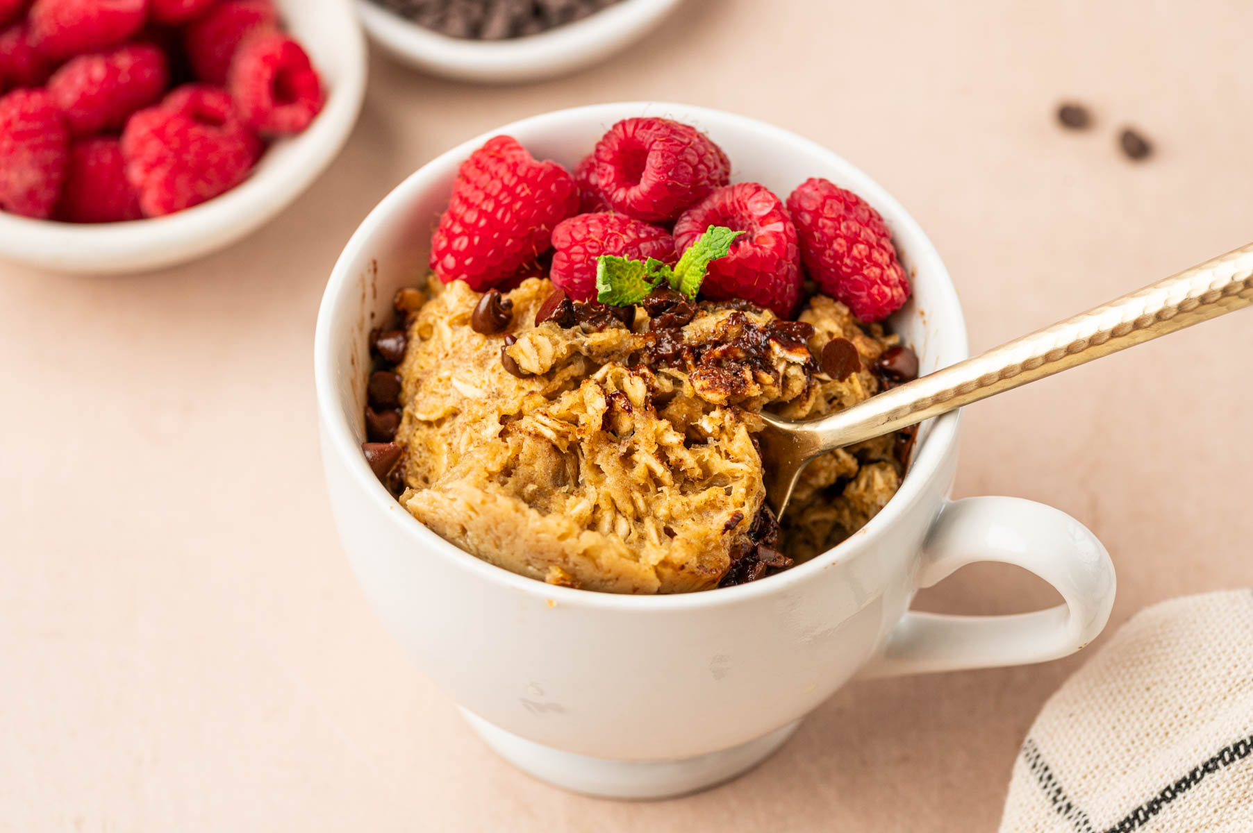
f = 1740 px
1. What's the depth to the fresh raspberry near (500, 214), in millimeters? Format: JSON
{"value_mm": 272}
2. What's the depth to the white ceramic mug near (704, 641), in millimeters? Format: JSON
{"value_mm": 241}
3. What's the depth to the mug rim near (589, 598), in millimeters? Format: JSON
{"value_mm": 235}
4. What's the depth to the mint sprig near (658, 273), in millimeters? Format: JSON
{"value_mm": 264}
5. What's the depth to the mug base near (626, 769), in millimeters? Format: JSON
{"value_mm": 295}
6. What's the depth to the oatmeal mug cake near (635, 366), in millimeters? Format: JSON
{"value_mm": 260}
